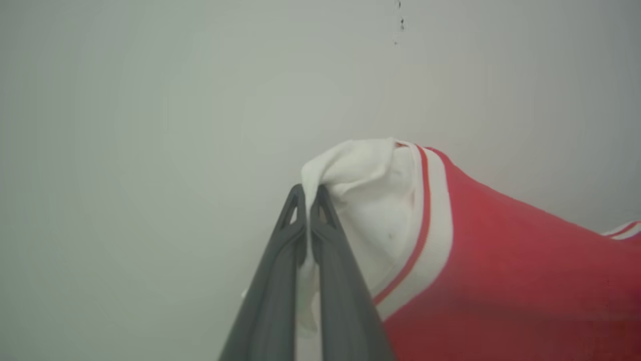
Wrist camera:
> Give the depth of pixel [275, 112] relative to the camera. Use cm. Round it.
The depth is 21 centimeters.
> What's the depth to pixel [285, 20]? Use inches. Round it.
I'd estimate 8 inches.
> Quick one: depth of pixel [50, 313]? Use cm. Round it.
Close to 20 centimeters.
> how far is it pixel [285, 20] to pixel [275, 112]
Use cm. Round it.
8 centimeters or so.
